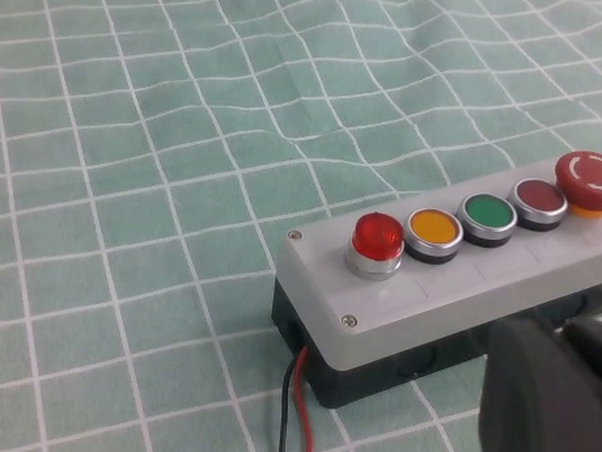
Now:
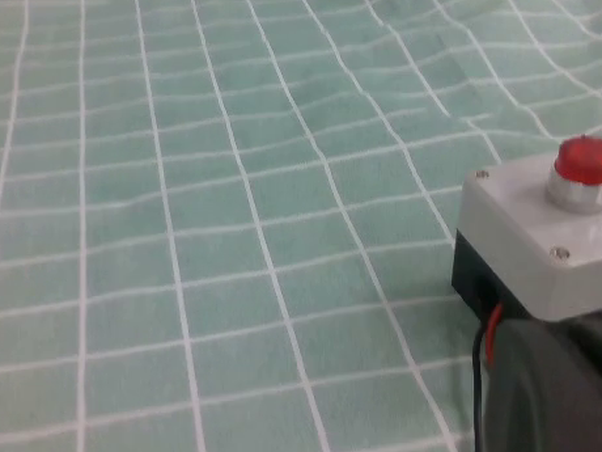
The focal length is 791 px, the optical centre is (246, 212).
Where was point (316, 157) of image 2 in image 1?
[159, 180]
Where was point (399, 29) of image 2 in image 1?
[242, 33]
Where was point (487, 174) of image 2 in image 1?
[300, 235]
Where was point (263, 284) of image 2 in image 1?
[107, 317]
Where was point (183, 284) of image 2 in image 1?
[33, 318]
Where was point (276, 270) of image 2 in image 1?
[120, 302]
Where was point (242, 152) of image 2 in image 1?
[90, 168]
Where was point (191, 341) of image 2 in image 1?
[40, 379]
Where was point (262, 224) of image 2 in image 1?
[107, 252]
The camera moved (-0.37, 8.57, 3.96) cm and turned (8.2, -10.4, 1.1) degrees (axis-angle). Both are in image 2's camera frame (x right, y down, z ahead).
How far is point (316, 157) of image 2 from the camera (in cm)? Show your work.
Same point in image 1: (159, 180)
Lens distortion: small
Corrected for the turn = (159, 180) rotated by (-8.2, 10.4, -1.1) degrees = (304, 294)
Disparity in y = 294 - 157 = 137 px
Pixels from centre = 294 - 212 = 82 px
Depth = (focal length · move down - pixels from centre · move ahead) / disparity = (791 · 8.57 - 82 · 3.96) / 137 = (6778.87 - 324.72) / 137 = 6454.15 / 137 = 47.1 cm
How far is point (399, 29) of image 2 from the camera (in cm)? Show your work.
Same point in image 1: (242, 33)
Lens distortion: small
Corrected for the turn = (242, 33) rotated by (-8.2, 10.4, -1.1) degrees = (383, 146)
Disparity in y = 146 - 29 = 117 px
Pixels from centre = 146 - 212 = -66 px
Depth = (focal length · move down - pixels from centre · move ahead) / disparity = (791 · 8.57 - (-66) · 3.96) / 117 = (6778.87 - (-261.36)) / 117 = 7040.23 / 117 = 60.2 cm
